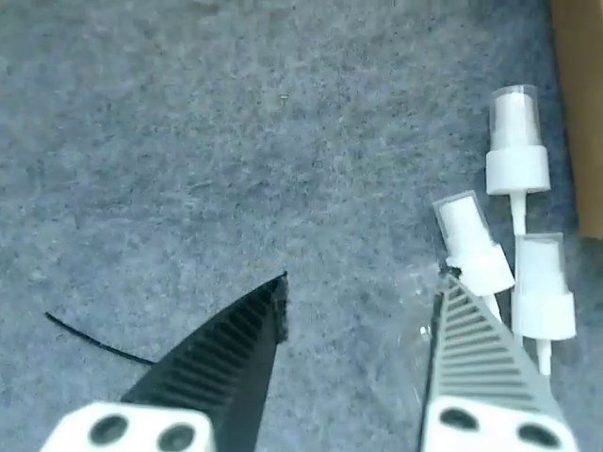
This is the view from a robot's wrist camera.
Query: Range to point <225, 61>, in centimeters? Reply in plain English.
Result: Approximately 19.9 centimetres.
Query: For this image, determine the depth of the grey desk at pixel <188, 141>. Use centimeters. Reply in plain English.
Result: About 20.4 centimetres from the camera.
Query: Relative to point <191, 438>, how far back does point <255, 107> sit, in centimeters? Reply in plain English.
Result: About 12.2 centimetres further away.
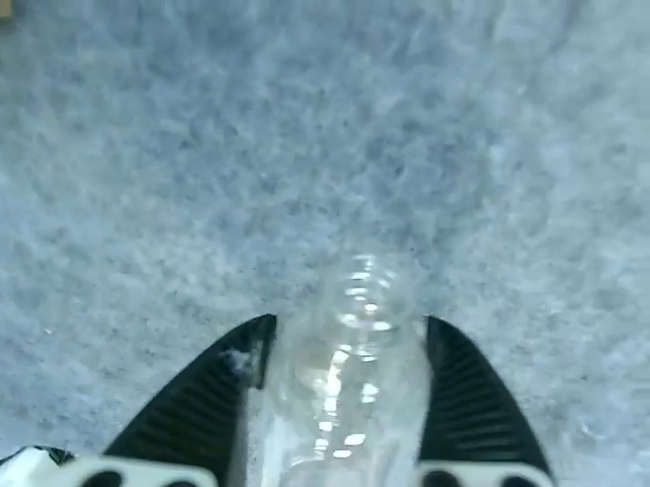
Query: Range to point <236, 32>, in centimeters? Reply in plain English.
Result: Approximately 9.3 centimetres.
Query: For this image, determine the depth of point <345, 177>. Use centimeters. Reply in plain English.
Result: About 10.6 centimetres from the camera.
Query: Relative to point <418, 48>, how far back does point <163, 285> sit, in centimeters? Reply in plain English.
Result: About 5.0 centimetres further away.
